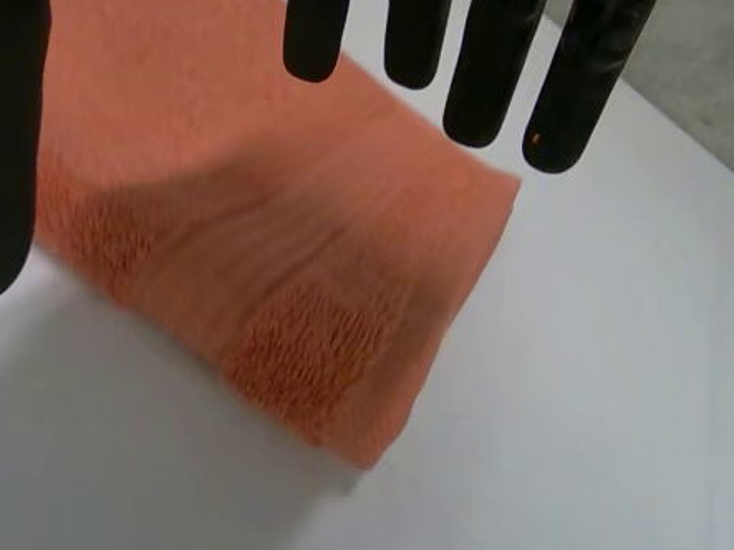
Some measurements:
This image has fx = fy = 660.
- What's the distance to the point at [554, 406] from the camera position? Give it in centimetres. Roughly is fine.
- Around 25 centimetres.
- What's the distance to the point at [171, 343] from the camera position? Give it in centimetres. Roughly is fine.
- Around 18 centimetres.
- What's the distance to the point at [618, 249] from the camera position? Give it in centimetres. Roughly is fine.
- Around 37 centimetres.
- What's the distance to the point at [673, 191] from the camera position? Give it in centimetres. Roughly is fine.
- Around 49 centimetres.
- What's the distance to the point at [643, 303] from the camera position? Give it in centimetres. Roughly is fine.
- Around 34 centimetres.
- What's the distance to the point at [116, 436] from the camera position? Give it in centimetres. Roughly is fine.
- Around 16 centimetres.
